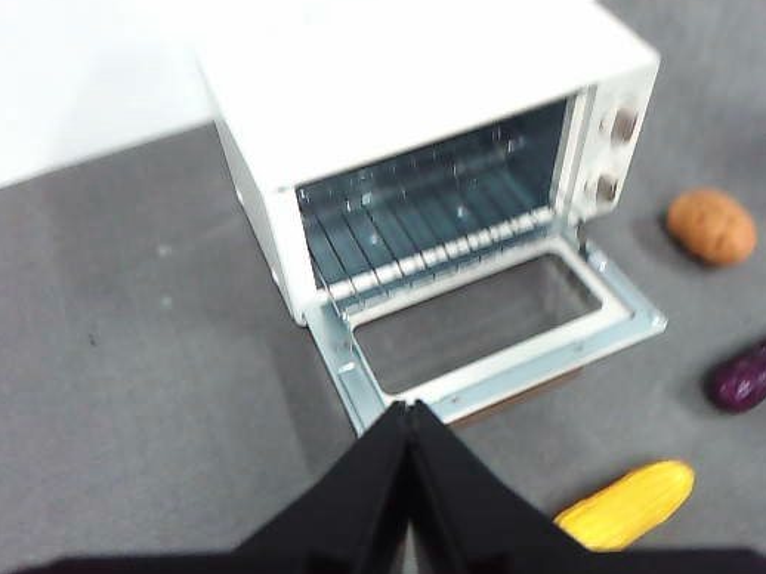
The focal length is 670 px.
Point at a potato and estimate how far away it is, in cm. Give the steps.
Pixel: (707, 219)
Edges: (680, 194), (744, 258)
Size in the image = sqrt((744 - 680)^2 + (258 - 194)^2) = 91 px
Physical size ≈ 9.0 cm
Depth = focal length * physical size / size in the image = 670 * 9.0 / 91 = 66.3 cm
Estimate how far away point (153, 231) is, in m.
0.75
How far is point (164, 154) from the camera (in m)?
0.83
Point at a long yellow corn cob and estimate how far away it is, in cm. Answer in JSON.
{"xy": [608, 521], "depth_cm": 49.6}
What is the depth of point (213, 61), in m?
0.59
